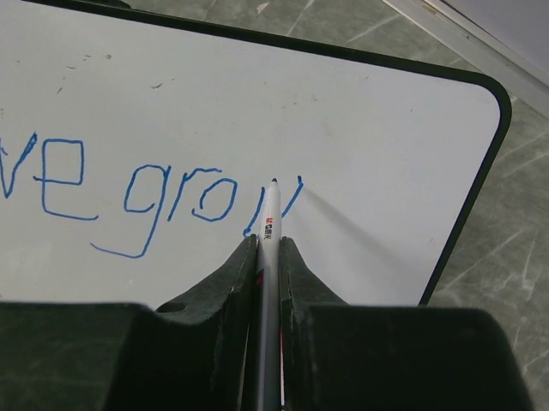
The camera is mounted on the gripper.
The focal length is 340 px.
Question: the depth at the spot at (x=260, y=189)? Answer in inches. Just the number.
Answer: 8.7

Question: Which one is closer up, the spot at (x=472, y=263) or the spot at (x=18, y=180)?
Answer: spot at (x=18, y=180)

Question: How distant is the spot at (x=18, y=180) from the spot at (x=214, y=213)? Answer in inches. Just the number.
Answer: 5.8

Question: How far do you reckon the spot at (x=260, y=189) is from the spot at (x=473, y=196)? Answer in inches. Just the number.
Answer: 5.2

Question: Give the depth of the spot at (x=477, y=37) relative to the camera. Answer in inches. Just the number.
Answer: 13.7

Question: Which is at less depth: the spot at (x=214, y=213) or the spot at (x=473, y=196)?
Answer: spot at (x=473, y=196)

